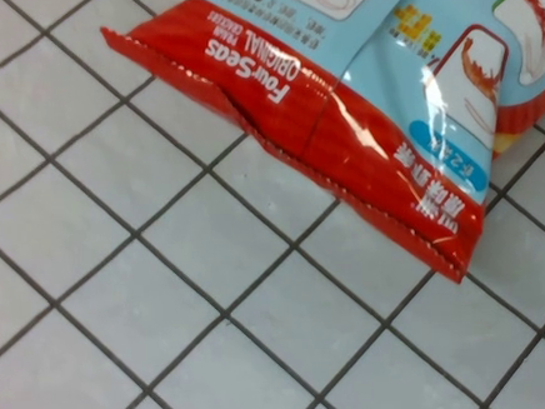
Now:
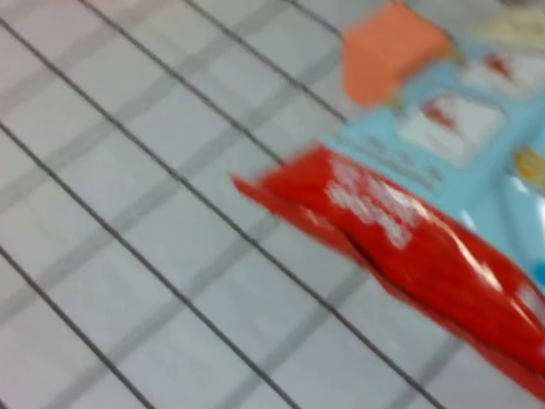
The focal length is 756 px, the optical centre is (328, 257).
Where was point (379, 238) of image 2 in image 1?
[257, 94]
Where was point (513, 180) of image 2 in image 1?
[393, 38]
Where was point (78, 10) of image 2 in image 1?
out of view
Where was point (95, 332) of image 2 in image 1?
out of view
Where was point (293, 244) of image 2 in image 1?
[167, 101]
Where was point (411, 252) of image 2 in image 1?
[289, 108]
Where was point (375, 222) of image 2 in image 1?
[253, 77]
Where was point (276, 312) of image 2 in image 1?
[150, 171]
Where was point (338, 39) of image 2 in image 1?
out of view
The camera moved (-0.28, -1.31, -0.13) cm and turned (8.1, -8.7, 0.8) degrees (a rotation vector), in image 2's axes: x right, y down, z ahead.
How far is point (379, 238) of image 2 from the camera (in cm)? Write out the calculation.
In image 1: (257, 94)
Lens distortion: small
With the camera's turn undone = (257, 94) rotated by (-8.1, 8.7, -0.8) degrees = (371, 204)
Parallax in y = 204 - 238 = -34 px
Pixels from centre = 204 - 257 = -53 px
Depth = (focal length × move down - pixels from centre × move ahead) / parallax = (756 × (-1.31) - (-53) × (-0.13)) / (-34) = (-990.36 - 6.89) / (-34) = -997.25 / (-34) = 29.3 cm
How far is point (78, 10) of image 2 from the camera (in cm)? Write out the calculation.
In image 1: out of view, so can't triangulate
Depth ≈ 41.1 cm
